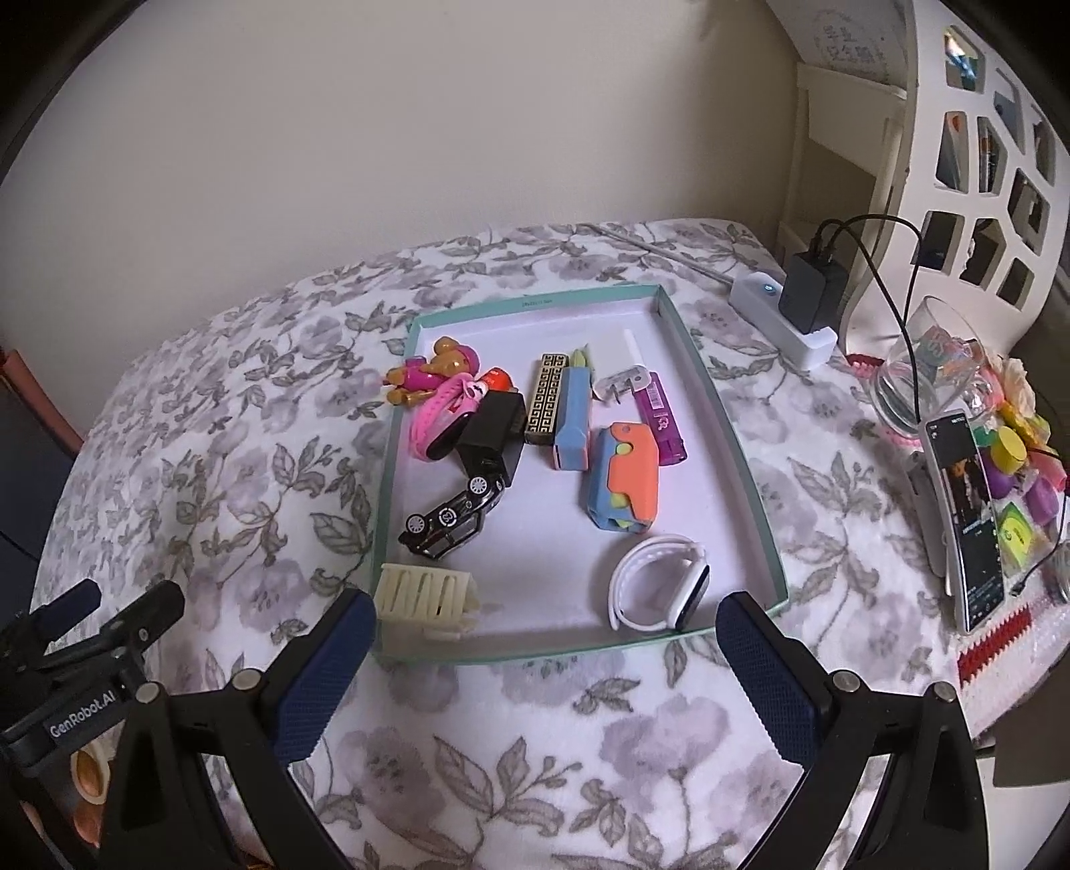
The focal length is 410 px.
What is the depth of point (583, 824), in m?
0.158
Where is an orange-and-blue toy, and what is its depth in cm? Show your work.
Pixel: (622, 487)
Opposite edges: (590, 473), (657, 479)
Size in the image = √((657 − 590)² + (479 − 473)²) = 67 px
Actual size ≈ 4.1 cm
Distance = focal length × actual size / size in the image = 410 × 4.1 / 67 = 25.1 cm
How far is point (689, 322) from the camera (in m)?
0.351
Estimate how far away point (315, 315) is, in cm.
44.6
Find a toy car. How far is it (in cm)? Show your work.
Pixel: (433, 533)
Opposite edges: (406, 547), (504, 487)
Size in the image = √((504 − 406)² + (547 − 487)²) = 115 px
Actual size ≈ 6.9 cm
Distance = focal length × actual size / size in the image = 410 × 6.9 / 115 = 24.6 cm
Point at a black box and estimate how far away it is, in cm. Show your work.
Pixel: (492, 439)
Opposite edges: (466, 426), (524, 444)
Size in the image = √((524 − 466)² + (444 − 426)²) = 61 px
Actual size ≈ 4.0 cm
Distance = focal length × actual size / size in the image = 410 × 4.0 / 61 = 26.9 cm
